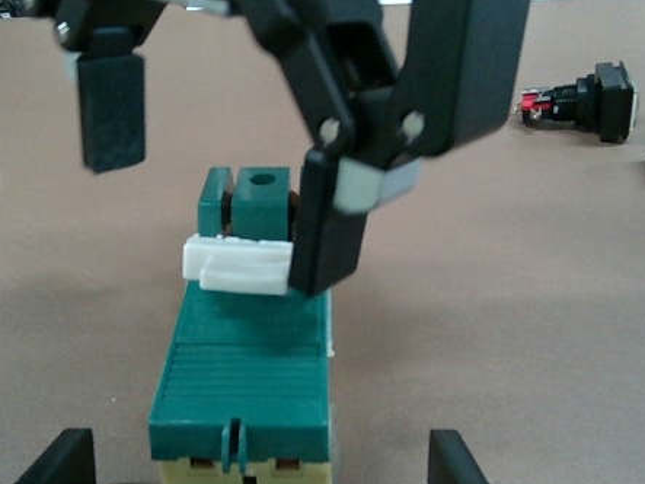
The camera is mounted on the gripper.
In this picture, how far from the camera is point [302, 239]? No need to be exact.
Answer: I'd say 14 centimeters.
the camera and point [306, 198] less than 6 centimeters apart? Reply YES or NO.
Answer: NO
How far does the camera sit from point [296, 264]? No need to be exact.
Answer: Estimated at 14 centimeters.
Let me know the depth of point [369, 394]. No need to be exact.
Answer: Roughly 17 centimeters from the viewpoint.
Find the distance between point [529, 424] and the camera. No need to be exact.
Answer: Around 17 centimeters.
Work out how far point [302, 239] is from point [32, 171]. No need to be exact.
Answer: They're about 23 centimeters apart.
